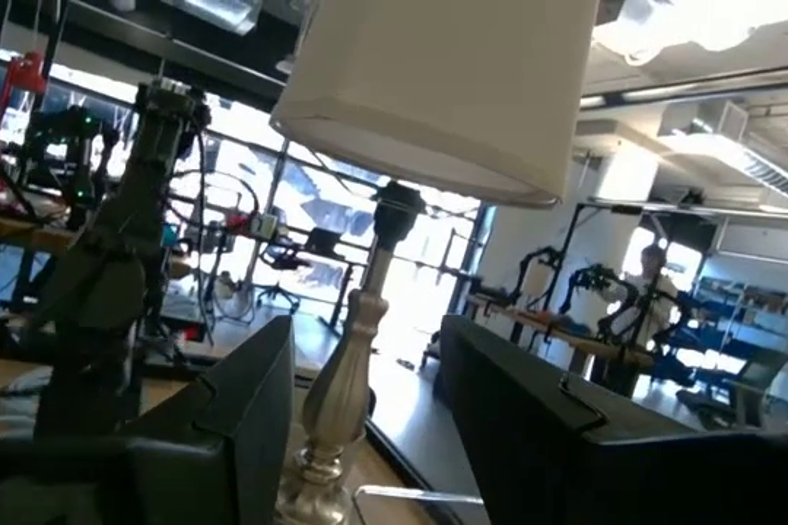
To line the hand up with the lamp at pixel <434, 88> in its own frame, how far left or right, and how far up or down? 0.055 meters right and 0.052 meters up.
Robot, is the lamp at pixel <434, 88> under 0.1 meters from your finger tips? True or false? False.
